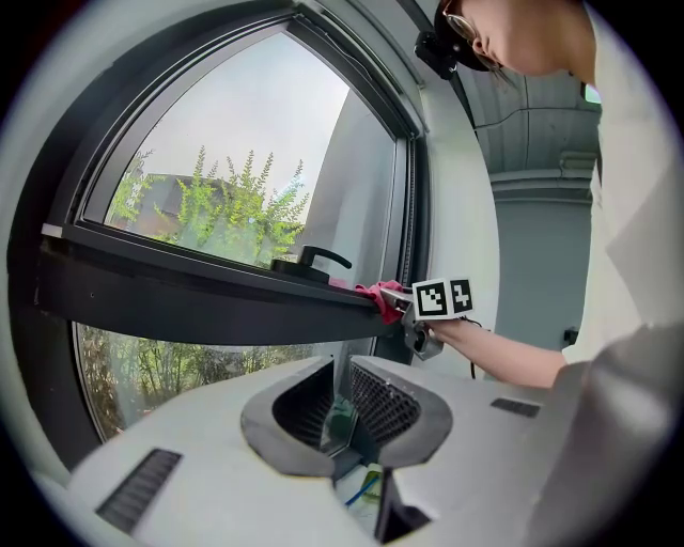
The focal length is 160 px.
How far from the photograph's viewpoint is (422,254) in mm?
498

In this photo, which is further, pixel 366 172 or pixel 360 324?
pixel 366 172

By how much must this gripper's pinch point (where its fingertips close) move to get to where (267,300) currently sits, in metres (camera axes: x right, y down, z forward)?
(-0.101, -0.022, 0.086)

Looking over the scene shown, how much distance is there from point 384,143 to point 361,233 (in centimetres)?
48.5

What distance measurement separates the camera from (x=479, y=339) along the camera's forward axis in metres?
0.207

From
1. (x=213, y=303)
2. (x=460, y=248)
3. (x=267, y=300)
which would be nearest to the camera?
(x=213, y=303)

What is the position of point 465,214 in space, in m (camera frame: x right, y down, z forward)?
(0.420, -0.210, 0.443)

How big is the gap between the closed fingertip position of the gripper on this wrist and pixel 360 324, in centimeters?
24.3

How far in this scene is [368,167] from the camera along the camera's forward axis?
53.4 cm

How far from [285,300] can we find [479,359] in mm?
321

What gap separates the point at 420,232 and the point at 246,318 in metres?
0.552

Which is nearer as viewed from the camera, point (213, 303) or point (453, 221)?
point (213, 303)

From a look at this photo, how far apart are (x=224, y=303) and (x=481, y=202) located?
0.705m

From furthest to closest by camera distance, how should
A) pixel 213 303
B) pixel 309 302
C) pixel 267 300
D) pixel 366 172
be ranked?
pixel 366 172 → pixel 309 302 → pixel 267 300 → pixel 213 303

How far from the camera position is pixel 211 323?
148mm

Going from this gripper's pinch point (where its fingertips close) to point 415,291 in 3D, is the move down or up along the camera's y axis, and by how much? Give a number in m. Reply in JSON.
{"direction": "up", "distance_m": 0.028}

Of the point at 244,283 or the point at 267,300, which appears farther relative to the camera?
the point at 267,300

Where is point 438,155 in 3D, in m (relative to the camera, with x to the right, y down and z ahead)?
(0.420, -0.519, 0.529)

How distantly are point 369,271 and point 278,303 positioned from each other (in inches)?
16.23

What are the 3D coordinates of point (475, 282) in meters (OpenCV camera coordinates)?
(0.398, 0.018, 0.396)

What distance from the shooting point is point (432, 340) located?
273mm

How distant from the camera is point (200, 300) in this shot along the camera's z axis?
0.140 m

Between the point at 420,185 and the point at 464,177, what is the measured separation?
17.0cm

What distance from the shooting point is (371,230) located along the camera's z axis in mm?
584

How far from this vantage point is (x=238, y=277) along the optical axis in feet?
0.534

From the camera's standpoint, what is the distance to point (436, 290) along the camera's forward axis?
230 millimetres

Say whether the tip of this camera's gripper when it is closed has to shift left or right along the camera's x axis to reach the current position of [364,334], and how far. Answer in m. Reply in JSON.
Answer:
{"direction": "right", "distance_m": 0.050}
